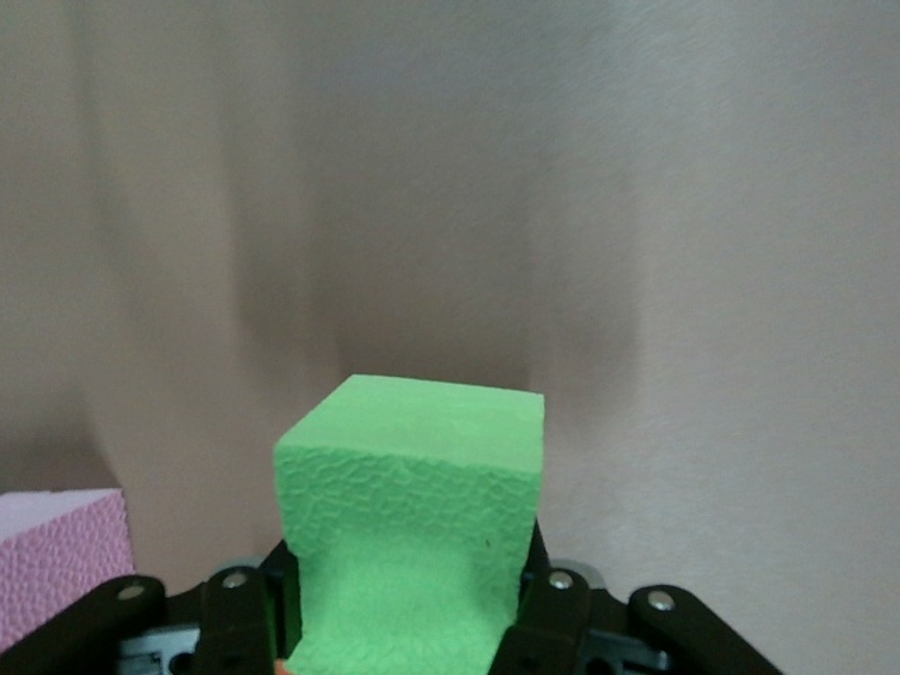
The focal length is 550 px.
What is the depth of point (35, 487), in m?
0.241
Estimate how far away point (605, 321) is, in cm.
18.6
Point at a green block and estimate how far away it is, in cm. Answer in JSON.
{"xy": [408, 478], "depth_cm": 11.5}
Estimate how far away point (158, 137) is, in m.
0.212
